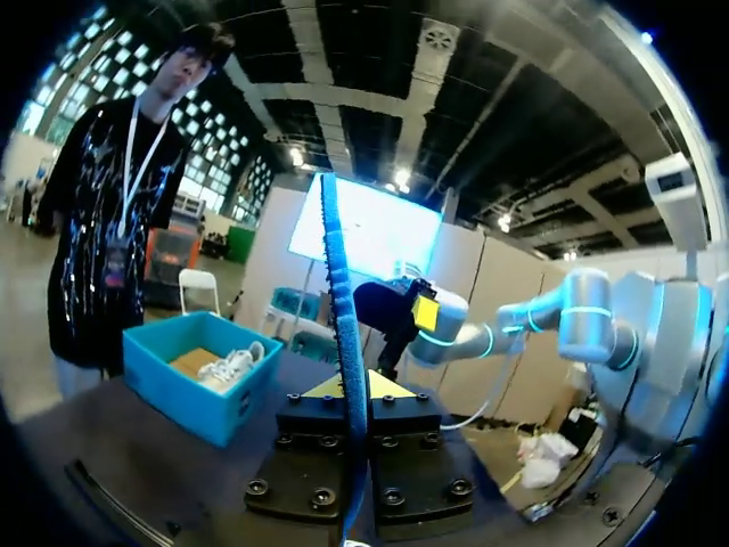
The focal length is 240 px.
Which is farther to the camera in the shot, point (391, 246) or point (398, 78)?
point (398, 78)

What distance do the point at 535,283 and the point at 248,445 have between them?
8.555 ft

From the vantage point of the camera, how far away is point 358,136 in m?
5.404

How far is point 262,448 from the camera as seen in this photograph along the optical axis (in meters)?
0.382

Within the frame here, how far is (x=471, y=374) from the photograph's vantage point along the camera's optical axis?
2.065m

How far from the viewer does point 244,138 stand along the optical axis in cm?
635.8

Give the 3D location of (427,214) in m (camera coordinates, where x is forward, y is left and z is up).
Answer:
(1.787, -0.510, 0.502)

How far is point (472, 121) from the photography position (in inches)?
144.73

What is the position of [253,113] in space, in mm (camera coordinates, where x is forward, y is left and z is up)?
(5415, 3262, 4968)

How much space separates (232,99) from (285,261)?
20.002 feet

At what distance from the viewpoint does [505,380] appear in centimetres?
202.4

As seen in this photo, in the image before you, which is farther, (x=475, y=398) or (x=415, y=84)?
(x=415, y=84)

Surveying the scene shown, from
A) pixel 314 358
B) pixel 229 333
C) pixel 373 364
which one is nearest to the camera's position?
pixel 229 333

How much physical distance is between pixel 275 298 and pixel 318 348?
565 millimetres

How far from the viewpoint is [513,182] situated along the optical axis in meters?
4.779

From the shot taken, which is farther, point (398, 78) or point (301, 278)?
point (398, 78)

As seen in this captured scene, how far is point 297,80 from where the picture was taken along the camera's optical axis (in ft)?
12.490

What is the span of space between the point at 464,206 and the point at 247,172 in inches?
271.78

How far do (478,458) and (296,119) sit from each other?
7084 millimetres

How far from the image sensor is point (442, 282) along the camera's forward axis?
2100mm

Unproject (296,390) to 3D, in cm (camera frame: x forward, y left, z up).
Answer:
(68.6, 20.8, -35.1)

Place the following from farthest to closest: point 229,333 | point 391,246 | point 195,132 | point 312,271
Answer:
point 195,132 > point 312,271 > point 391,246 > point 229,333

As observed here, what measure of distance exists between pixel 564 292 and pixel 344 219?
1.563 meters
